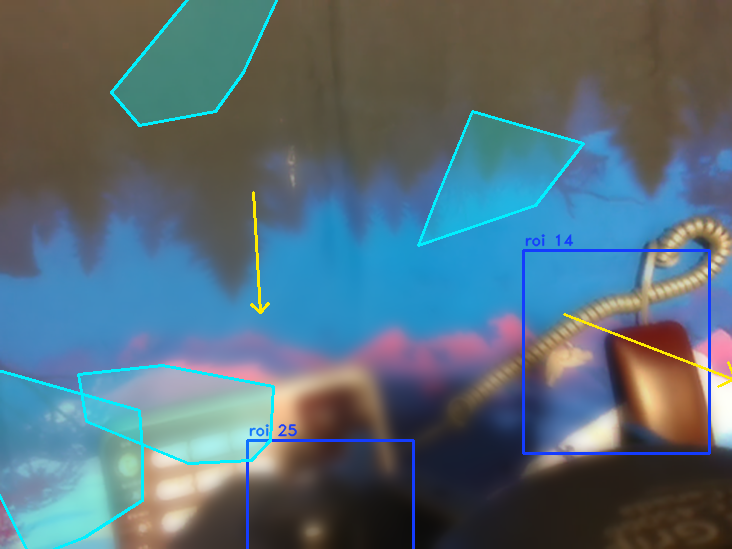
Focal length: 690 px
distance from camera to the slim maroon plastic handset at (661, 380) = 43.2 centimeters.
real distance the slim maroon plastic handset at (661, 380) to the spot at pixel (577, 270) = 8.6 centimeters.
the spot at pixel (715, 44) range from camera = 45.3 centimeters.
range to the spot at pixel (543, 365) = 45.2 centimeters.
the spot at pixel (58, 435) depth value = 43.3 centimeters.
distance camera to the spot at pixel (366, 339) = 44.4 centimeters.
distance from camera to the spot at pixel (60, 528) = 43.5 centimeters.
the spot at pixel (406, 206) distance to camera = 44.3 centimeters.
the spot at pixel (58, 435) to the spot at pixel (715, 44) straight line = 49.1 centimeters.
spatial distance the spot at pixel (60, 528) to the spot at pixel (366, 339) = 22.4 centimeters.
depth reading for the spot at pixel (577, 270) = 45.2 centimeters.
